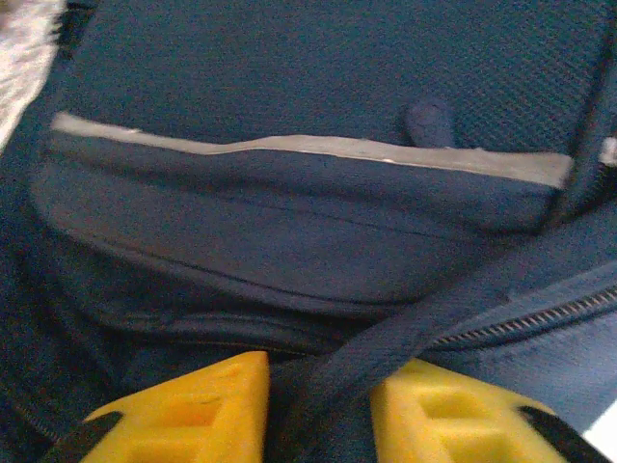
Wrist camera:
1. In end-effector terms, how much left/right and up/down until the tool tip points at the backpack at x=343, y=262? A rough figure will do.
1 cm to the right, 2 cm up
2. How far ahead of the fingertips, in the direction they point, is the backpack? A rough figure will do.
2 cm
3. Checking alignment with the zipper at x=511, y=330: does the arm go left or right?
Right
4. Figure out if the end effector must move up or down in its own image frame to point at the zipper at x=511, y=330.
Up
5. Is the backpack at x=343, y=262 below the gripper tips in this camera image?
No
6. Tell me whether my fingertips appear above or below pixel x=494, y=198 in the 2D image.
Below
